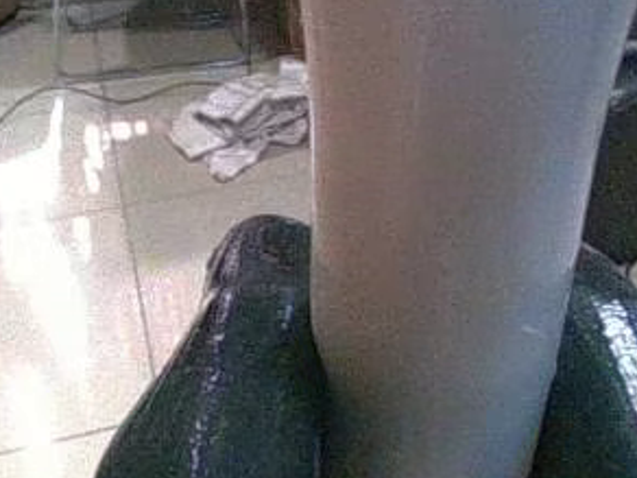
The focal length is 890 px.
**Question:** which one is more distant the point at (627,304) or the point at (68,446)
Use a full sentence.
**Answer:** Looking at the point at (627,304) and the point at (68,446), the one further back is the point at (68,446).

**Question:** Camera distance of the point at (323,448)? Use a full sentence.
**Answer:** The z-distance from the camera to the point at (323,448) is 7.1 cm.

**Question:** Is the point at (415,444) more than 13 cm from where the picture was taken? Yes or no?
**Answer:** no

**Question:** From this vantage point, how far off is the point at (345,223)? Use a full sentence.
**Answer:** Relative to the camera, the point at (345,223) sits at a depth of 6.3 cm.

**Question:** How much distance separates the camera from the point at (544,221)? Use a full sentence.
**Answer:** The point at (544,221) is at a depth of 6.2 cm.

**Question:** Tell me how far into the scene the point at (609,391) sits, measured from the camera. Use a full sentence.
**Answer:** The camera sees the point at (609,391) at a depth of 6.8 cm.

